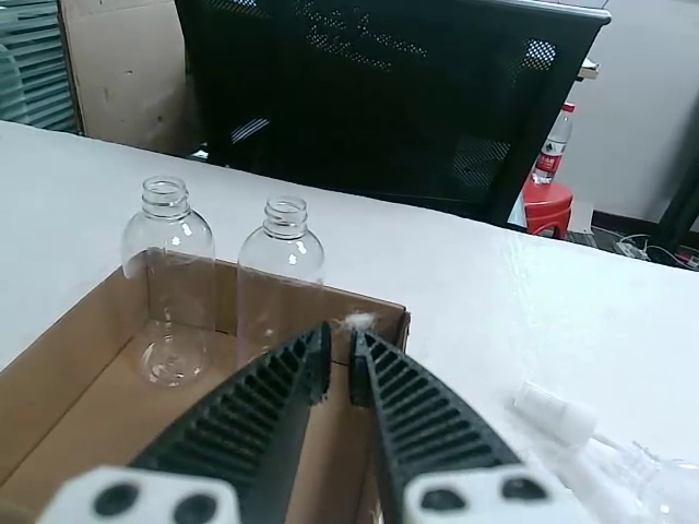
Distance of the point at column 87, row 24 from the lens (cm)? A rough figure will do.
127 cm
Say which is more distant from the camera: the point at column 56, row 82 or the point at column 624, row 155.
The point at column 624, row 155
What is the depth value of the point at column 626, row 402 (cm)? A rough figure will do.
32 cm
Find the distance between the point at column 585, row 296 and the camera. In cm, please. A rough figure will do.
41 cm
Please tell me the depth of the point at column 203, row 368 as seen from the camera. In cm, please. A rough figure will do.
28 cm
